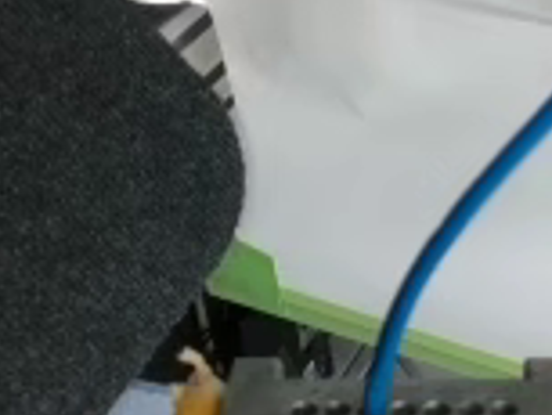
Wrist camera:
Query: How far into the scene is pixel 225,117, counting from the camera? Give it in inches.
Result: 21.2
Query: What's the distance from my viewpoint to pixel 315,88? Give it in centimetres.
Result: 49.3
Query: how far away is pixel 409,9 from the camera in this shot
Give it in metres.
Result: 0.430
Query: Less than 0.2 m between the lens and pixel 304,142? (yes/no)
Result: No
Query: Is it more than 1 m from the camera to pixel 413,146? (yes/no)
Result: No
